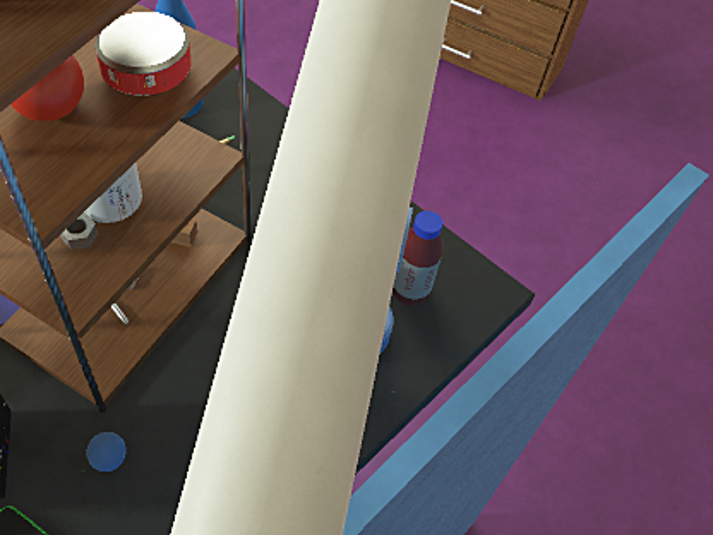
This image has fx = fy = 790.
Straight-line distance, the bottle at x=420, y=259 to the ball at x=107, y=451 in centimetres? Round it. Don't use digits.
thirty-nine centimetres
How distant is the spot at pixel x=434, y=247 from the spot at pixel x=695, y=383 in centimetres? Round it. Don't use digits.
one hundred fourteen centimetres
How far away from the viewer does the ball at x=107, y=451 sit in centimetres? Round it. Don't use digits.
seventy-eight centimetres
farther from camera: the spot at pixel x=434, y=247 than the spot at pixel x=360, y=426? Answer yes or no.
yes
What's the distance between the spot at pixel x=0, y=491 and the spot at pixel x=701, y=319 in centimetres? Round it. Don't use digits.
one hundred fifty-nine centimetres
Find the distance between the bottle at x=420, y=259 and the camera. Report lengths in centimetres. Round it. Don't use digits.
eighty-eight centimetres
